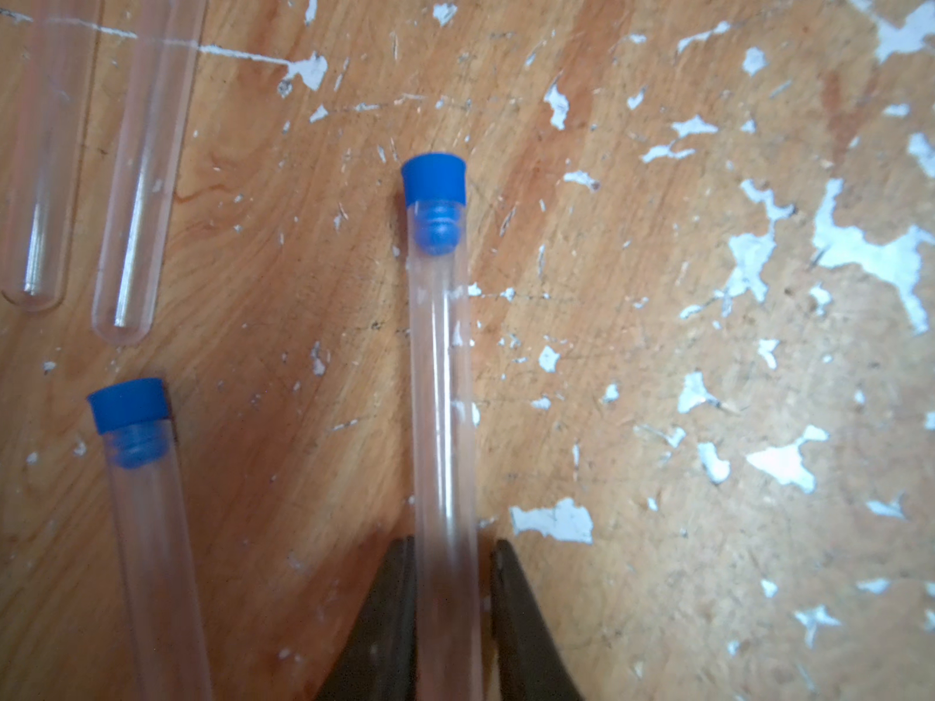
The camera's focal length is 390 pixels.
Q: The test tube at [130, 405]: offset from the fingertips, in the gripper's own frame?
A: 8.8 centimeters to the left; 2.6 centimeters up; 2.4 centimeters forward.
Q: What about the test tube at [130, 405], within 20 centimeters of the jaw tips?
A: Yes.
